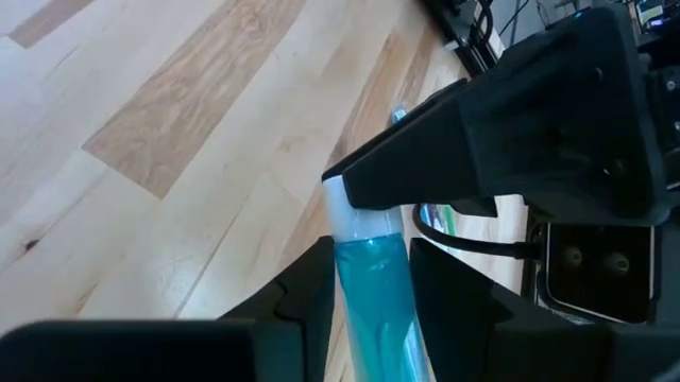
**Order point (x=169, y=30) and point (x=302, y=273) by distance to the camera: which is closest?**
point (x=302, y=273)

**Between point (x=169, y=30) and point (x=333, y=271), what's the distance?**
approx. 20.3cm

**please estimate depth for point (x=337, y=131)**
approx. 30.4cm

